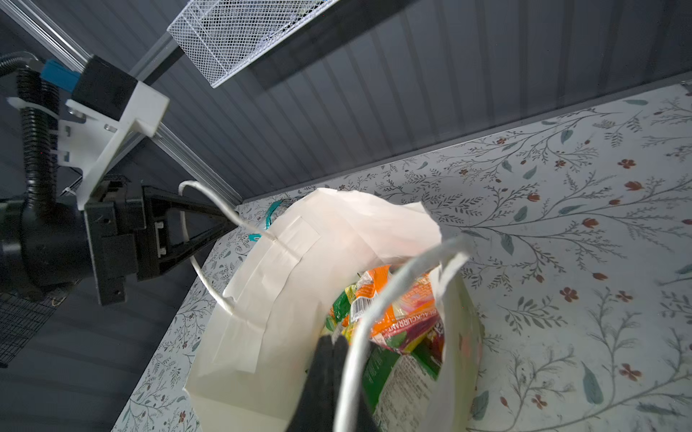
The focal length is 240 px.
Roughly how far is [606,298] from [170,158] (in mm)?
1044

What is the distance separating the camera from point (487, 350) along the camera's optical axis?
30.9 cm

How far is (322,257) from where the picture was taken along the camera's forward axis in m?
0.281

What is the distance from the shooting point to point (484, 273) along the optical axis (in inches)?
14.26

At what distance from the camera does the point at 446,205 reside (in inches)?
18.34

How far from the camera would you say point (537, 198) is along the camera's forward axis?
385 mm

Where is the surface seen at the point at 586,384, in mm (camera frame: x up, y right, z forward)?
(-170, 263, 252)

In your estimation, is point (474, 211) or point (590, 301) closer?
point (590, 301)

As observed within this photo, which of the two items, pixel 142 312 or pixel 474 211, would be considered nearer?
pixel 474 211

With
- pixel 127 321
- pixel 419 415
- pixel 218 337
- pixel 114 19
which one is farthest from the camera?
pixel 127 321

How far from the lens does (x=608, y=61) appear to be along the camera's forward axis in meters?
0.413

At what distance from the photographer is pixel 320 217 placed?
0.256 meters

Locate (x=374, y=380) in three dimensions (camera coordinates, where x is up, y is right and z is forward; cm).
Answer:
(-17.1, 4.4, 25.9)

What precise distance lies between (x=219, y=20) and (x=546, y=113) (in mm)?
614

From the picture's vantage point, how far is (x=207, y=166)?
886 mm

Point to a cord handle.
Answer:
(225,207)

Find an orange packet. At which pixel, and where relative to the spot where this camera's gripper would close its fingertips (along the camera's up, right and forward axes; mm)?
[400,317], offset (-33, 57, 107)

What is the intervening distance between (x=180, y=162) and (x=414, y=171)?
762mm

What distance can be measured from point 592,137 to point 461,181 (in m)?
0.200
